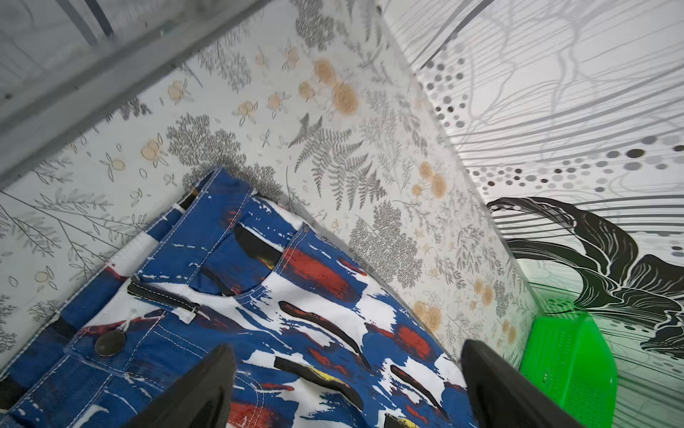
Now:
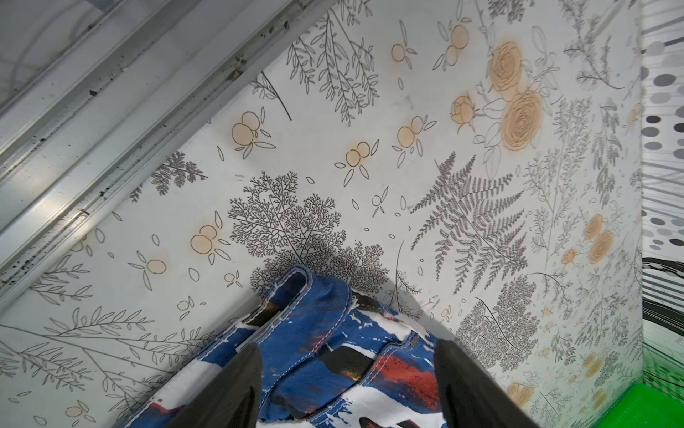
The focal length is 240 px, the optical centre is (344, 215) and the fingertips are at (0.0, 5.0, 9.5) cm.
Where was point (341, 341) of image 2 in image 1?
[251, 222]
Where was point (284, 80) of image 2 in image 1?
[197, 67]
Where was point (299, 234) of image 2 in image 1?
[214, 153]
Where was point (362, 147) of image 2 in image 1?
[248, 105]
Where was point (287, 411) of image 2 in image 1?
[215, 285]
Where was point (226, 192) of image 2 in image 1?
[165, 122]
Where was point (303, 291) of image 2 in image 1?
[215, 172]
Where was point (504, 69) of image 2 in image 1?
[324, 72]
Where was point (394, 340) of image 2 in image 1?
[292, 232]
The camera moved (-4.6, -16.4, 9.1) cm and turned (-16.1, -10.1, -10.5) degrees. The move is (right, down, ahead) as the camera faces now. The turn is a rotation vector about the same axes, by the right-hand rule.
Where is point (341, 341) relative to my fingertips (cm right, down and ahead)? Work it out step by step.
Match in image 1: (251, 222)
Lens distortion: small
Corrected for the turn = (251, 222) rotated by (16.1, 10.1, 10.5) degrees = (301, 141)
Disparity in y = 141 - 341 = -200 px
Pixels from centre = 141 - 215 = -74 px
Depth = (focal length * move down - pixels from centre * move ahead) / disparity = (240 * (-16.4) - (-74) * 9.1) / (-200) = (-3936 - (-673.4)) / (-200) = -3262.6 / (-200) = 16.3 cm
Right of the camera ~ -0.2 cm
Down from the camera ~ 8.1 cm
Offset = (right, down, depth) - fingertips = (-0.2, 8.1, 16.3) - (0.0, 5.0, 9.5) = (-0.2, 3.1, 6.8) cm
Would the fingertips close on that exact spot? no
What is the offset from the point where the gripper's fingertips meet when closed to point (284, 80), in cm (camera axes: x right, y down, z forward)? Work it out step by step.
Match in image 1: (197, 67)
Lens distortion: small, but non-square pixels can throw off triangulation
Depth ~ 12.6 cm
Right of the camera ~ -3.2 cm
Down from the camera ~ -6.6 cm
Offset = (right, down, depth) - fingertips = (-3.2, -6.6, 12.6) - (0.0, 5.0, 9.5) = (-3.2, -11.6, 3.1) cm
Would the fingertips close on that exact spot? no
